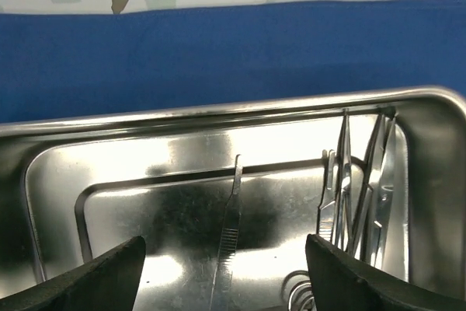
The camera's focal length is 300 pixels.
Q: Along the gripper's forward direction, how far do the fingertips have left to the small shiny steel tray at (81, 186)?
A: 3.4 centimeters
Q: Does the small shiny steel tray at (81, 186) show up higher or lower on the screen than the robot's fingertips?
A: higher
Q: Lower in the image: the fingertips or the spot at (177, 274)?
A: the spot at (177, 274)
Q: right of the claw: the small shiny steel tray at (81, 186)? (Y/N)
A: N
